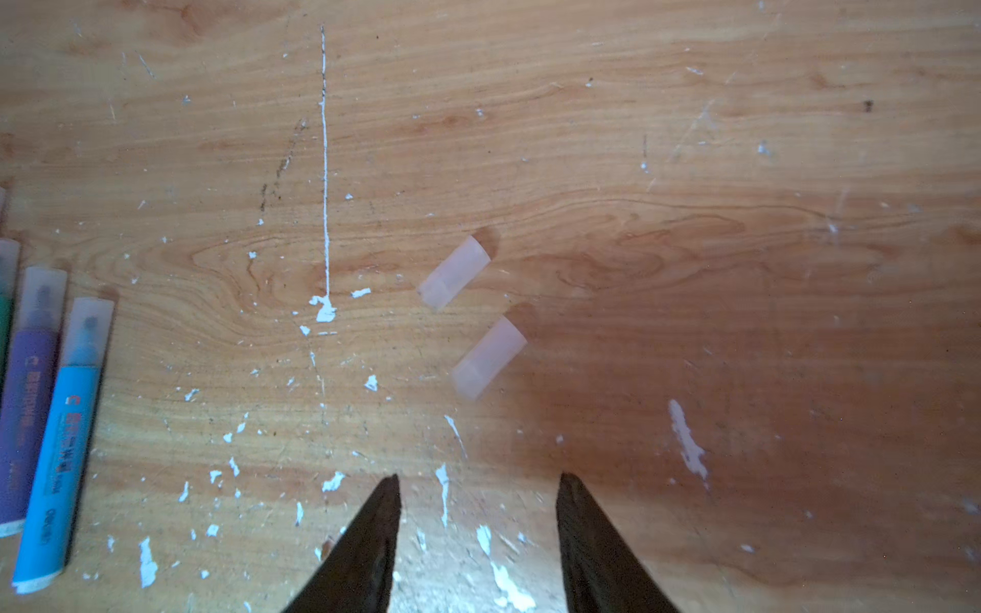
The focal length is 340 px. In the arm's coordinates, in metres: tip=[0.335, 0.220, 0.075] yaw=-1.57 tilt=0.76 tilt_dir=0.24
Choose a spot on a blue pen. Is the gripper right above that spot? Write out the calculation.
Blue pen: at (79, 388)
Going straight down, the gripper lands at: (504, 456)
Error right in the picture: about -0.227 m
Error up in the picture: about 0.029 m
Picture right, in the arm's axes = (cos(yaw), sin(yaw)) = (cos(-1.57), sin(-1.57)) = (0.001, -1.000)
Picture up, in the arm's axes = (-sin(yaw), cos(yaw)) = (1.000, 0.001)
Move = error right * picture right + error up * picture up = -0.227 * (0.001, -1.000) + 0.029 * (1.000, 0.001) = (0.029, 0.227) m
Target = tip + move = (0.335, 0.220) + (0.029, 0.227) = (0.364, 0.447) m
Length of the move = sqrt(0.029^2 + 0.227^2) = 0.229 m
Lined up (within 0.02 m)? 0.229 >= 0.02, so no
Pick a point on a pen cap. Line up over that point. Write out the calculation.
Pen cap: at (87, 337)
Going straight down, the gripper lands at: (504, 456)
Error right in the picture: about -0.226 m
Error up in the picture: about 0.054 m
Picture right, in the arm's axes = (cos(yaw), sin(yaw)) = (cos(-1.57), sin(-1.57)) = (0.001, -1.000)
Picture up, in the arm's axes = (-sin(yaw), cos(yaw)) = (1.000, 0.001)
Move = error right * picture right + error up * picture up = -0.226 * (0.001, -1.000) + 0.054 * (1.000, 0.001) = (0.054, 0.226) m
Target = tip + move = (0.335, 0.220) + (0.054, 0.226) = (0.389, 0.446) m
Length of the move = sqrt(0.054^2 + 0.226^2) = 0.232 m
Lined up already (within 0.02 m)? 0.232 >= 0.02, so no
